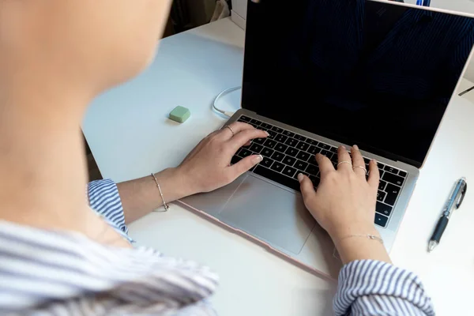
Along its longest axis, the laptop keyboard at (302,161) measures 26cm.
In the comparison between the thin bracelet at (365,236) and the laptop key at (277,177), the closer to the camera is the thin bracelet.
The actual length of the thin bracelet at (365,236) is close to 5cm.
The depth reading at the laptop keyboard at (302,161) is 76cm.
